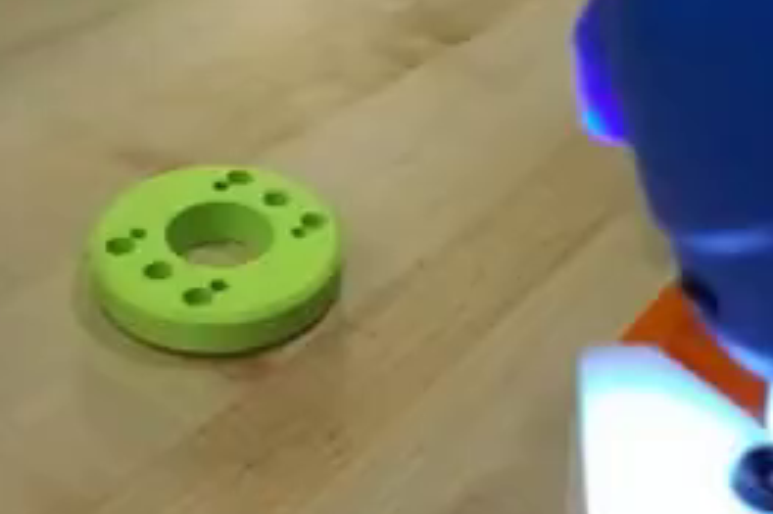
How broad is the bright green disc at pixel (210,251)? Around 3.4 inches across.
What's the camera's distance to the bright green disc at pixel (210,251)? 16.1 inches or so.
